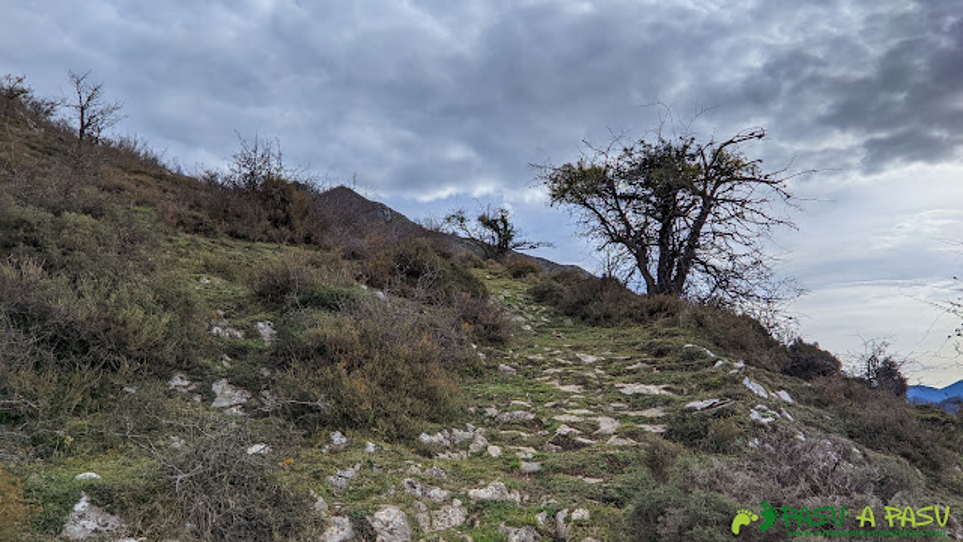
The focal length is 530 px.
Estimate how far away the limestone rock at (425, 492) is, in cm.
389.3
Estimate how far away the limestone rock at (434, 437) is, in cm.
509.0
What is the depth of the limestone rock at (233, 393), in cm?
514.1
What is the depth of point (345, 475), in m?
3.870
